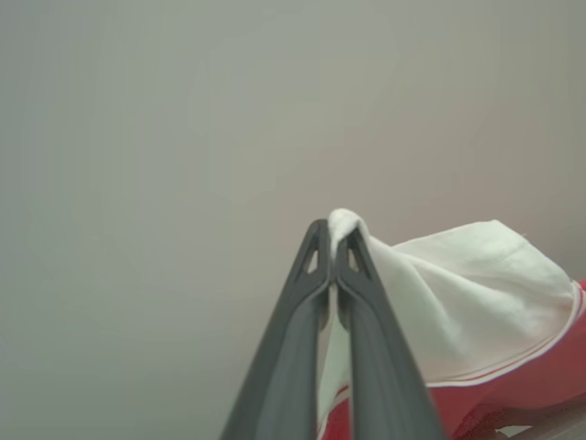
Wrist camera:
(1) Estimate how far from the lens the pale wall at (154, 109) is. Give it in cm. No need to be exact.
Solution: Depth: 26cm.
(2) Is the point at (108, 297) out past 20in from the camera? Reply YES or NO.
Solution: NO
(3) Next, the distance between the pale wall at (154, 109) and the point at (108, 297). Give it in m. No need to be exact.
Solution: About 0.19m.
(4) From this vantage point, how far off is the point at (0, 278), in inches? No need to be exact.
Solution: The depth is 12in.
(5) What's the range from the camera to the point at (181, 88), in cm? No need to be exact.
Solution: The depth is 25cm.
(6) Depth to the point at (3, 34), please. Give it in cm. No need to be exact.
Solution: It's 22cm away.
